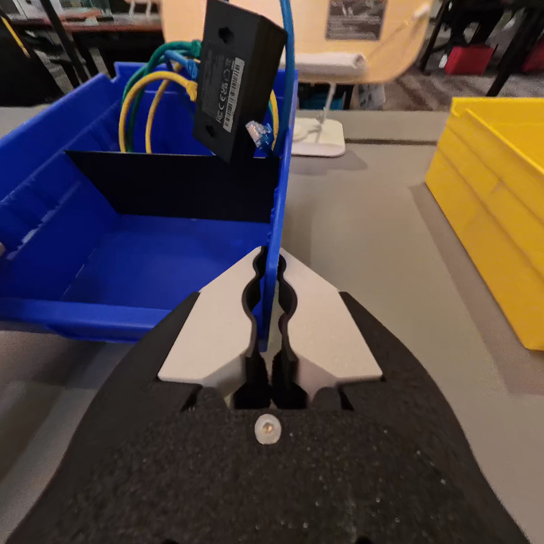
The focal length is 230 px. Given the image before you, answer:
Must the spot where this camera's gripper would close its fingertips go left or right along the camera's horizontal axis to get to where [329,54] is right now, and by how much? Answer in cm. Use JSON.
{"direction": "right", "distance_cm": 7.3}

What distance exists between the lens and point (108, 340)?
0.159 meters

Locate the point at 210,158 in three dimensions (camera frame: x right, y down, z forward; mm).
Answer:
(-52, -96, 193)

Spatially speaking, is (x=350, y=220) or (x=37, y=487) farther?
(x=350, y=220)

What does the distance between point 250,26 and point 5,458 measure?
312 millimetres

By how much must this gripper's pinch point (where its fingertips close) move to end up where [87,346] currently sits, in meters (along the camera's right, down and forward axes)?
(-0.162, 0.080, 0.049)

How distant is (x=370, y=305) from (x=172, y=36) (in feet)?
1.445

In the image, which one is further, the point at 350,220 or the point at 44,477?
the point at 350,220

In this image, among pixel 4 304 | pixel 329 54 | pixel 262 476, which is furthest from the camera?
pixel 329 54

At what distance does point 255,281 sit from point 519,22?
544.3 cm

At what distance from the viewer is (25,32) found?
6.331 ft

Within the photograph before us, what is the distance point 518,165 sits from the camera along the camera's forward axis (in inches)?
7.71

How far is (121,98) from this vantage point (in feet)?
0.871

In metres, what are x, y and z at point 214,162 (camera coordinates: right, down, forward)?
(-0.050, -0.094, 0.196)

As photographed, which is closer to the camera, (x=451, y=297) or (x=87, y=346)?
(x=87, y=346)

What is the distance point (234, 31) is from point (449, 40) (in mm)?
4942

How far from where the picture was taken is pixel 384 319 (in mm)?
214

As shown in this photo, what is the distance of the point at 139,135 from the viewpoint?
0.288 metres

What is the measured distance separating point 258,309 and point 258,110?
14.0cm

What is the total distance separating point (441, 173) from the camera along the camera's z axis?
1.018ft

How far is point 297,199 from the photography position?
0.334 meters

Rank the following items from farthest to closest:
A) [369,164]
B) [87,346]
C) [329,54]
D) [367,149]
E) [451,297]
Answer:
1. [367,149]
2. [369,164]
3. [329,54]
4. [451,297]
5. [87,346]

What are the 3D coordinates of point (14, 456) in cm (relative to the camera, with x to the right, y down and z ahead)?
(-17.5, 12.5, 15.5)

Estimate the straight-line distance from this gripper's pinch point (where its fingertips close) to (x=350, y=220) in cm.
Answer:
19.1

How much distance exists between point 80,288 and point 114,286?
0.032m

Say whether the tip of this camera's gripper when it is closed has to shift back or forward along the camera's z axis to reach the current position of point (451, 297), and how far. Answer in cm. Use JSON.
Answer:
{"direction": "forward", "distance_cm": 7.5}

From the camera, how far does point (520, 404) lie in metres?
0.169
